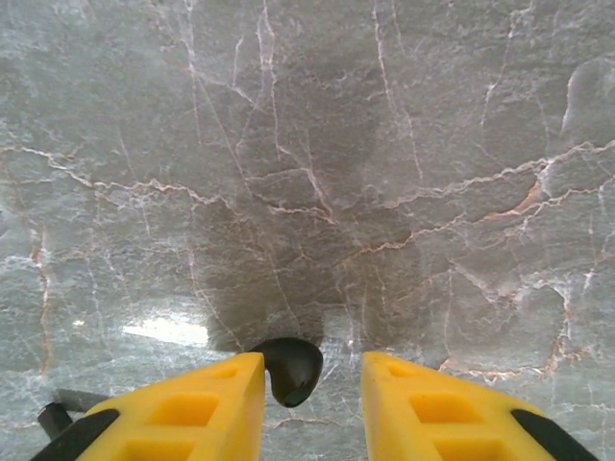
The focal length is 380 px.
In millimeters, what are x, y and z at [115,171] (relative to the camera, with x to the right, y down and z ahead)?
(-46, -13, 87)

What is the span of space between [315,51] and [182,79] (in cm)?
3.0

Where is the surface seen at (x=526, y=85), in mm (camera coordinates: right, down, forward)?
(47, -31, 82)

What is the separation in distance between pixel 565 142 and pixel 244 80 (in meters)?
0.07

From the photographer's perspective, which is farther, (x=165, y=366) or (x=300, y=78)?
(x=165, y=366)

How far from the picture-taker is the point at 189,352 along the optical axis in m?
0.10

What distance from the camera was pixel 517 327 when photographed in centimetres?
10.0

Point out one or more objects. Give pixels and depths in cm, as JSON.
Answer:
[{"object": "black earbud", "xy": [290, 371], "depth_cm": 9.5}, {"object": "marble table", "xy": [384, 144], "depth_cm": 8.6}]

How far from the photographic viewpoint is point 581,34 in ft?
0.26

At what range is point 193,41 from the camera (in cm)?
7.9

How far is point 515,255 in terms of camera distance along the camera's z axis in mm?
94

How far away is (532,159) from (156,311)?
100 millimetres

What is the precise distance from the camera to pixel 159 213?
90 mm

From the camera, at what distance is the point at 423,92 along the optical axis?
0.08 meters

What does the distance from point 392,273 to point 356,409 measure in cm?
4.3

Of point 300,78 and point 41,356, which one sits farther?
point 41,356

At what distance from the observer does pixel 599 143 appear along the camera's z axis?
0.09 metres
